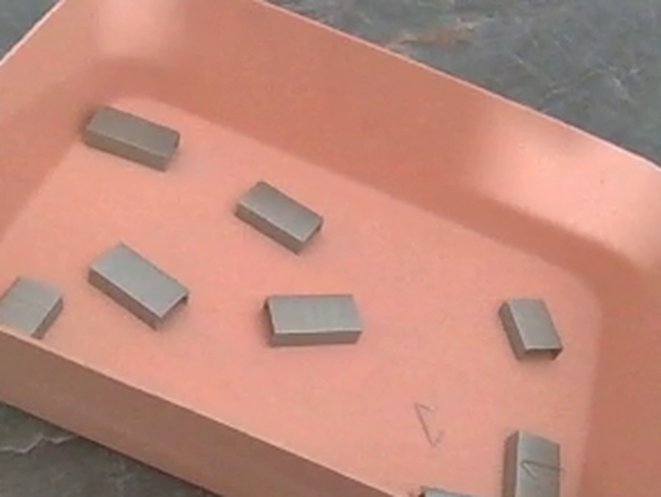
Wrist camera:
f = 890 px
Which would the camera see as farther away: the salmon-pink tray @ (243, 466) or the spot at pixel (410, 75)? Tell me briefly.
The spot at pixel (410, 75), I'd say.
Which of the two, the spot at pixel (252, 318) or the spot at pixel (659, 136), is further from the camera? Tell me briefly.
The farther one is the spot at pixel (659, 136).
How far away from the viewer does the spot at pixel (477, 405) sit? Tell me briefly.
I'd say 23.7 centimetres.
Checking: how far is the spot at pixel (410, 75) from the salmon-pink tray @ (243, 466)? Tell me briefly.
My estimate is 12.6 centimetres.
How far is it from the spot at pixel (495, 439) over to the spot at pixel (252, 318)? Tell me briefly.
That's roughly 7.2 centimetres.
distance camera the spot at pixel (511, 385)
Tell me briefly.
The depth is 24.5 centimetres.
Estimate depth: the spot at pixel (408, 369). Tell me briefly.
About 23.9 centimetres from the camera.
